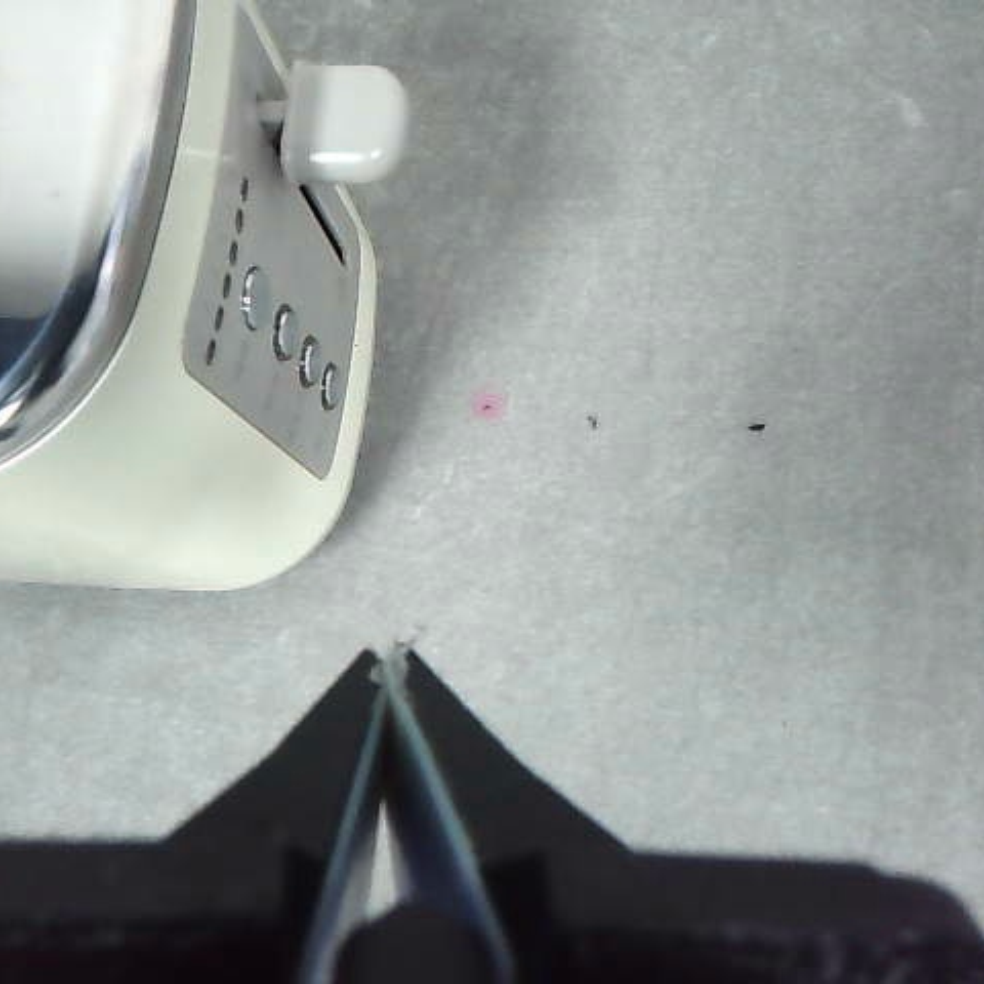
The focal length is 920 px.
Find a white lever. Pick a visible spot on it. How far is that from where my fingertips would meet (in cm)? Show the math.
Where the fingertips would meet: pixel (402, 667), depth ≈ 13.4 cm
White lever: pixel (345, 119), depth ≈ 21.2 cm
Ahead = object depth − fingertip depth = 21.2 − 13.4 = 7.8 cm
Right of the fingertips ≈ -1.3 cm
Down from the fingertips ≈ -11.0 cm
Straight-line distance = √(ahead² + right² + down²) = √(7.8² + (-1.3)² + (-11.0)²) = 13.5 cm
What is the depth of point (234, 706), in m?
0.327
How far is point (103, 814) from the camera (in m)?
0.329
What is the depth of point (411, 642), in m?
0.319
